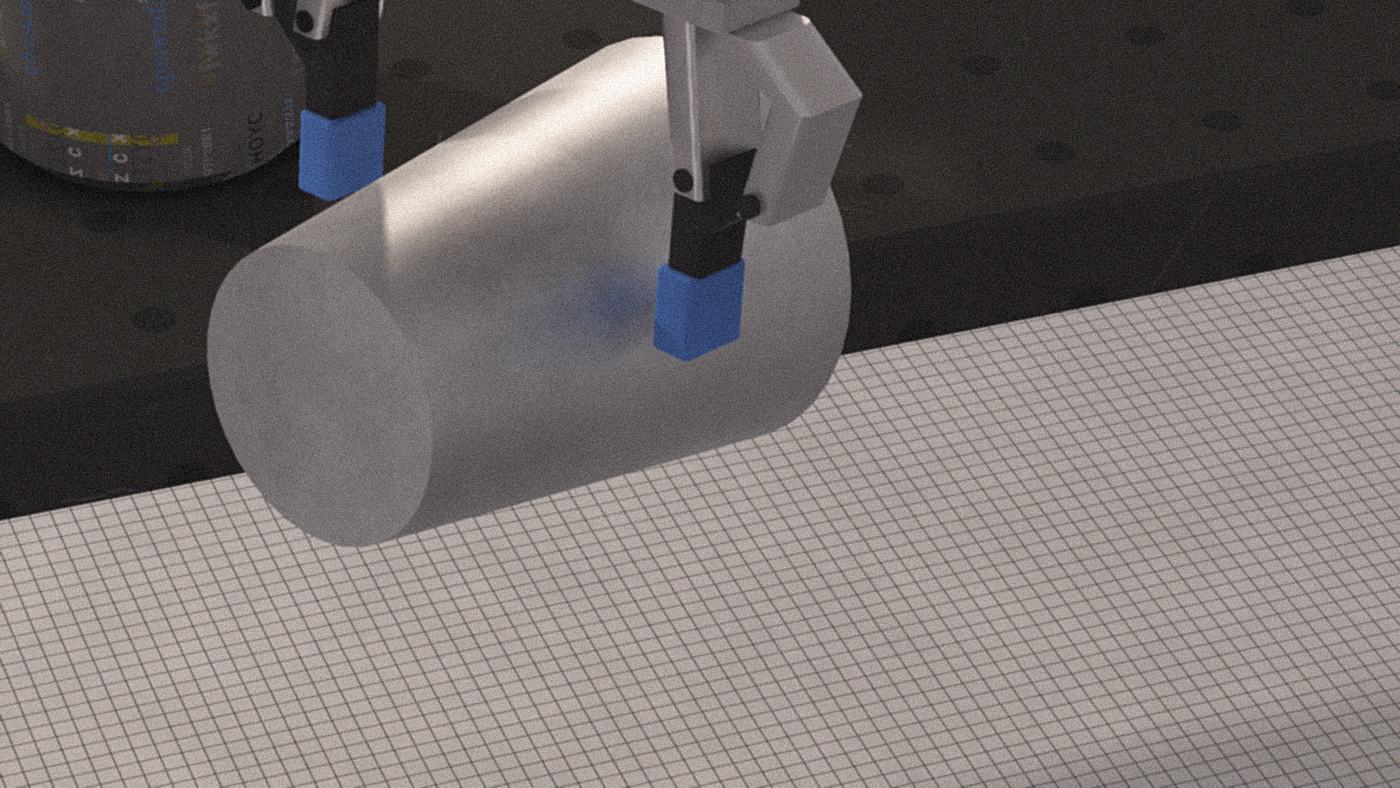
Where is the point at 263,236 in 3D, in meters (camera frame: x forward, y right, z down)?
(1.066, -0.097, -0.035)

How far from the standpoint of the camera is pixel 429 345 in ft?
2.818

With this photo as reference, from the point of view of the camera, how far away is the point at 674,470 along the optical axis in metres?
2.574

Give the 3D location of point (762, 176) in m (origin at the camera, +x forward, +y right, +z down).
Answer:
(0.847, 0.011, -0.038)

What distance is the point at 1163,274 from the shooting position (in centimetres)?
110.2

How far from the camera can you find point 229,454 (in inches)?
40.78

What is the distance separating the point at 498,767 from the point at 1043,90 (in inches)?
50.13

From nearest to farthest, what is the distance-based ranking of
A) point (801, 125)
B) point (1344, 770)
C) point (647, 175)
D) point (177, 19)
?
point (801, 125), point (647, 175), point (177, 19), point (1344, 770)

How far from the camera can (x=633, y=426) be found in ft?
2.946

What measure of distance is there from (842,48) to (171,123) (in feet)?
0.557

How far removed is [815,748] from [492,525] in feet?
0.823

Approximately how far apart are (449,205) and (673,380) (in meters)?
0.055

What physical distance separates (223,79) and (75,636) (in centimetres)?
140.9

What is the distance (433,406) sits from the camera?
0.859m

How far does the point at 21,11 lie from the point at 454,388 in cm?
23.8

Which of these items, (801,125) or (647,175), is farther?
(647,175)

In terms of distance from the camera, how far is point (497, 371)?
86.8 cm

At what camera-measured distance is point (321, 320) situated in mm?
870

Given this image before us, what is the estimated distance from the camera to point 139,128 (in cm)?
106.5

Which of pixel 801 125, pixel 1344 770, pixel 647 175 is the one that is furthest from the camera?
pixel 1344 770

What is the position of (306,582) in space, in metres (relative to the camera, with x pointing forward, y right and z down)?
(2.485, -0.204, 0.098)

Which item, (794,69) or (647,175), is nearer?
(794,69)
